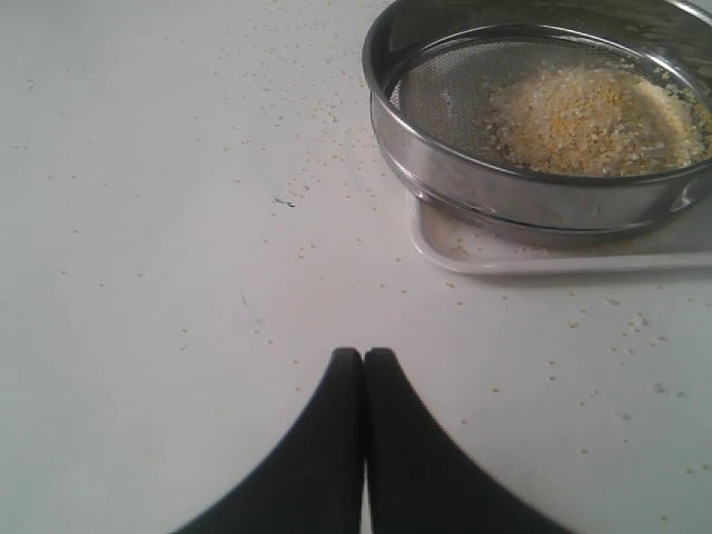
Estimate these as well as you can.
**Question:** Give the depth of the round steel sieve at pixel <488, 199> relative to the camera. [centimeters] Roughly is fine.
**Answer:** 26 cm

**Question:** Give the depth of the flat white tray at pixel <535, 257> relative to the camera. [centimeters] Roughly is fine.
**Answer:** 28 cm

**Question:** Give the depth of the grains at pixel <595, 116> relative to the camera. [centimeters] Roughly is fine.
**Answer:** 29 cm

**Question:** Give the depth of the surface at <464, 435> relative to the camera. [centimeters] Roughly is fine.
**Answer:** 22 cm

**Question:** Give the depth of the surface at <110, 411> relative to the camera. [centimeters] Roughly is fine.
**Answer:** 24 cm

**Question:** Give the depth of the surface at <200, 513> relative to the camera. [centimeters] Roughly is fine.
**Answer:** 21 cm

